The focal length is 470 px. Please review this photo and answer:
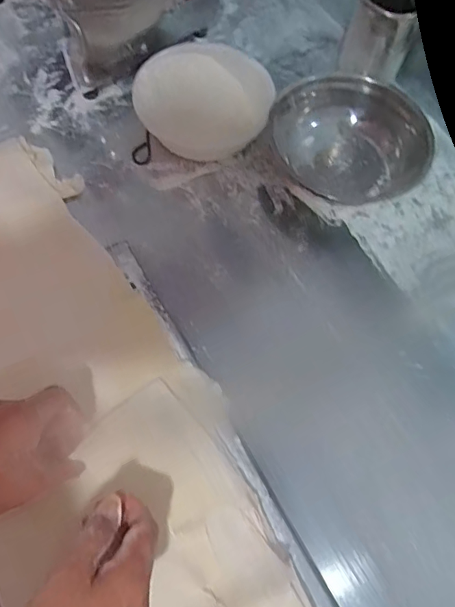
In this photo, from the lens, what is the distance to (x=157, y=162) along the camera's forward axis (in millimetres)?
676

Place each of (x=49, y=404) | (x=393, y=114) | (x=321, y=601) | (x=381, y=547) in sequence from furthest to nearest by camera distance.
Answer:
(x=393, y=114) → (x=381, y=547) → (x=321, y=601) → (x=49, y=404)

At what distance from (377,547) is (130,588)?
1.107ft

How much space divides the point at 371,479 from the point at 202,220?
0.395 m

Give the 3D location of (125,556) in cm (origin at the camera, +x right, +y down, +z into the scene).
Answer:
(-7.6, 18.8, 34.6)

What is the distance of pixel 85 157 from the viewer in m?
0.672

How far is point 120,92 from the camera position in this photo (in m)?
0.730

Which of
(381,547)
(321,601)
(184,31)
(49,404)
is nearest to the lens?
(49,404)

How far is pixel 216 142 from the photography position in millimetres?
668

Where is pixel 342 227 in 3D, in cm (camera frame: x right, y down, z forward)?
(16.1, -10.6, 64.8)

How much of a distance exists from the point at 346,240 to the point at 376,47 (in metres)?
0.280

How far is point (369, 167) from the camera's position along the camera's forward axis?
0.696m

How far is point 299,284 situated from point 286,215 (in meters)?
0.109

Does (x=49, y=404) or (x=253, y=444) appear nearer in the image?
(x=49, y=404)

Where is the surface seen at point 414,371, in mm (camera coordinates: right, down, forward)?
(232, 84, 574)

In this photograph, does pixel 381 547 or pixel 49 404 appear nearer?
pixel 49 404

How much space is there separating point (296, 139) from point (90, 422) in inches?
18.86

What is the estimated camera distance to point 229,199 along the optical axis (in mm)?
660

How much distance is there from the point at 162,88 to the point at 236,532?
1.900ft

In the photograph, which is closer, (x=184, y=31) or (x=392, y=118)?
(x=392, y=118)

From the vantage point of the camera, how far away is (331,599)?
1.528 ft

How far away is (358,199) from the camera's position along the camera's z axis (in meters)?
0.664

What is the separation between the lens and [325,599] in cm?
46.5
